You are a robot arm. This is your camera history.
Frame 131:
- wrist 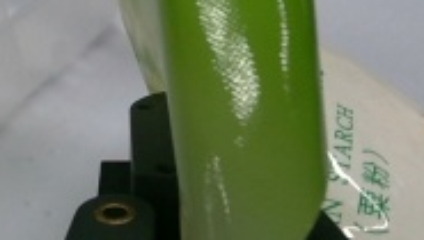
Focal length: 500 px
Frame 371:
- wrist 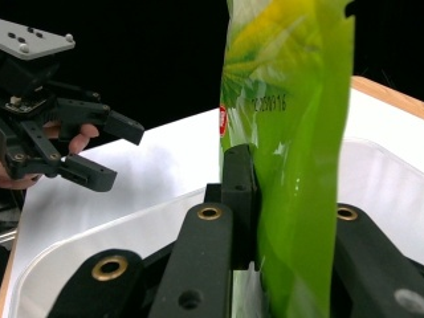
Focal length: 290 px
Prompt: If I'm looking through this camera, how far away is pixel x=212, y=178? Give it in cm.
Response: 33.8

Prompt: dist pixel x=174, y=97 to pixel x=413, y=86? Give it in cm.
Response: 103.4

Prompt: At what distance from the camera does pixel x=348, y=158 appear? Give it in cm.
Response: 21.0

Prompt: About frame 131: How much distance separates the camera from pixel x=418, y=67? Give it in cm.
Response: 27.1

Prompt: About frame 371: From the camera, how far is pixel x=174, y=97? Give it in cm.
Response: 91.0

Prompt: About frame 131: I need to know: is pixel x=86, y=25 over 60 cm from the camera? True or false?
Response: false

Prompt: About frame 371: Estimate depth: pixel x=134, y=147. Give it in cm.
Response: 42.1

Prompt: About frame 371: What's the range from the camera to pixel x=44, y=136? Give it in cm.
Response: 23.9

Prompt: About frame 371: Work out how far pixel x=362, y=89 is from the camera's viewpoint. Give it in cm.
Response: 46.2

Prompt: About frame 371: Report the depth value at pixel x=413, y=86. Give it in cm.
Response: 117.5

